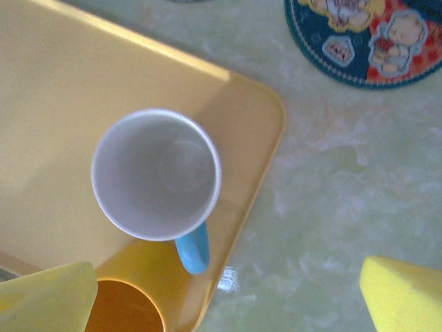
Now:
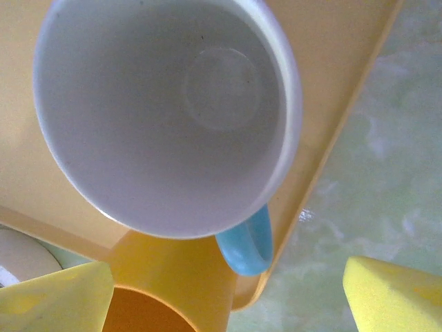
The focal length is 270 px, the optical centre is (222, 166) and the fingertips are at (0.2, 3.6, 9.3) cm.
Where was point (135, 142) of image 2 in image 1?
[133, 189]
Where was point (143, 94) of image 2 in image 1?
[139, 164]
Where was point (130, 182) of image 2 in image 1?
[130, 208]
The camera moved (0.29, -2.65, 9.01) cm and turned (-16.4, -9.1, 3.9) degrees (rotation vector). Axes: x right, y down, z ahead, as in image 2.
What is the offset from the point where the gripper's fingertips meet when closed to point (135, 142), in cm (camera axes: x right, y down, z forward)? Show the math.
In image 1: (133, 189)
Lens distortion: small
Without the rotation = (133, 189) rotated by (16.4, 9.1, -3.9) degrees = (177, 116)
Parallax in x = 177 − 135 = 42 px
Pixels from centre = 177 − 222 = -45 px
Depth = (focal length × move right − pixels from centre × move ahead) / parallax = (270 × 0.29 − (-45) × 9.01) / 42 = (78.3 − (-405.45)) / 42 = 483.75 / 42 = 11.5 cm
Right of the camera = (x − centre x) × depth / focal length = (135 − 222) × 11.5 / 270 = -3.7 cm
Down from the camera = (y − centre y) × depth / focal length = (142 − 166) × 11.5 / 270 = -1.0 cm
Offset = (right, down, depth) − fingertips = (-3.7, -1.0, 11.5) − (0.2, 3.6, 9.3) = (-3.9, -4.6, 2.2) cm
Is that point where the fingertips would close? no
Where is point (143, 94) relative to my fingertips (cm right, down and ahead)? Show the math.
In image 1: (139, 164)
Lens distortion: small
Without the rotation = (139, 164) rotated by (16.4, 9.1, -3.9) degrees = (179, 90)
Parallax in x = 179 − 143 = 36 px
Pixels from centre = 179 − 222 = -43 px
Depth = (focal length × move right − pixels from centre × move ahead) / parallax = (270 × 0.29 − (-43) × 9.01) / 36 = (78.3 − (-387.43)) / 36 = 465.73 / 36 = 12.9 cm
Right of the camera = (x − centre x) × depth / focal length = (143 − 222) × 12.9 / 270 = -3.8 cm
Down from the camera = (y − centre y) × depth / focal length = (94 − 166) × 12.9 / 270 = -3.4 cm
Offset = (right, down, depth) − fingertips = (-3.8, -3.4, 12.9) − (0.2, 3.6, 9.3) = (-4.0, -7.0, 3.6) cm
Is that point where the fingertips would close? no
